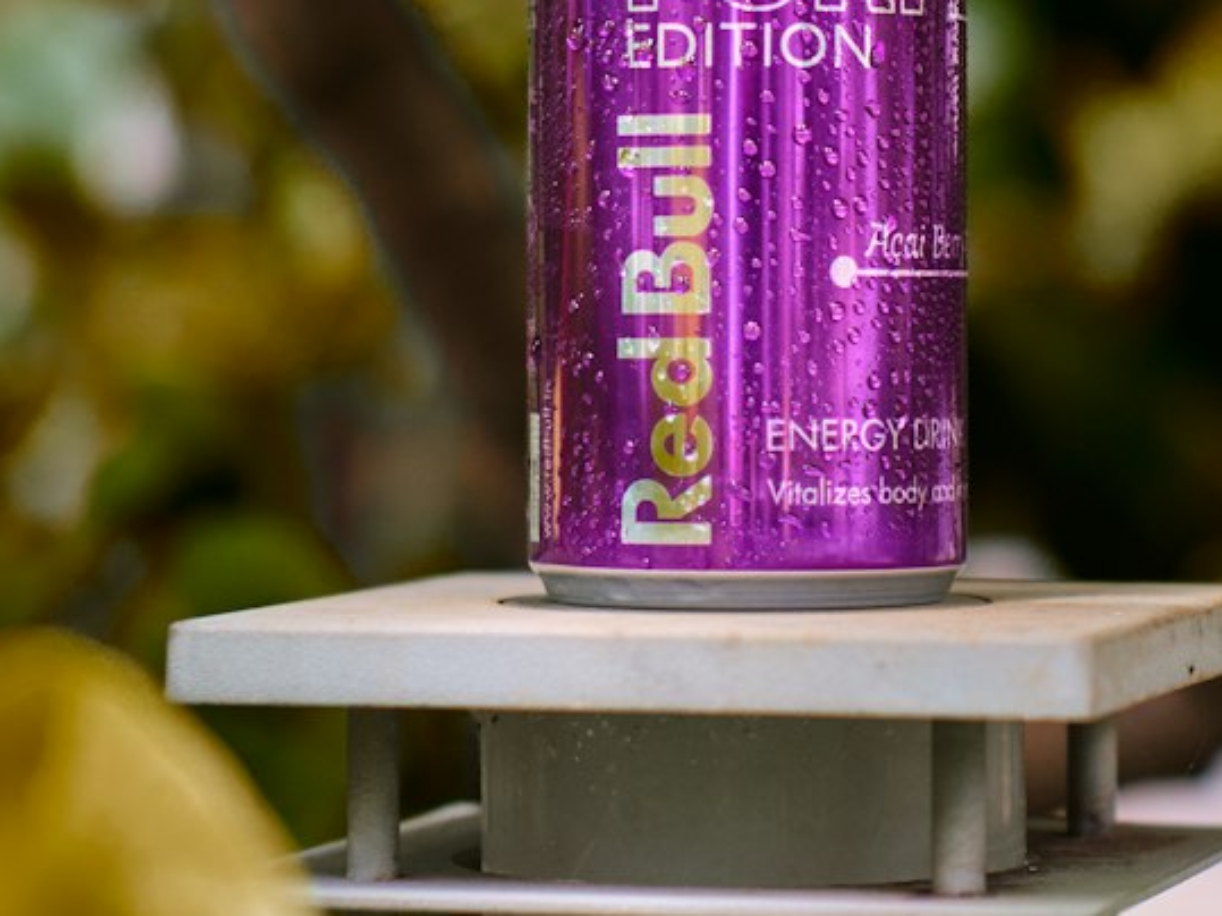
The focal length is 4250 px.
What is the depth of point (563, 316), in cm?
51.4
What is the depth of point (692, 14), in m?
0.502
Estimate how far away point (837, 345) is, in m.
0.503
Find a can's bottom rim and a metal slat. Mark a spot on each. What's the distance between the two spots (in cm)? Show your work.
Can's bottom rim: pixel (744, 588), depth ≈ 50.2 cm
Metal slat: pixel (1005, 901), depth ≈ 47.2 cm
Difference in the image plane ≈ 4.2 cm
Depth difference = 50.2 − 47.2 = 3.0 cm
Straight-line distance = √(difference in the image plane² + depth difference²) = √(4.2² + 3.0²) = 5.2 cm
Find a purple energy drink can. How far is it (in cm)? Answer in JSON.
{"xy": [749, 30], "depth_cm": 50.1}
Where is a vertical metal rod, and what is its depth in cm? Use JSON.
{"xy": [960, 808], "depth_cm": 48.0}
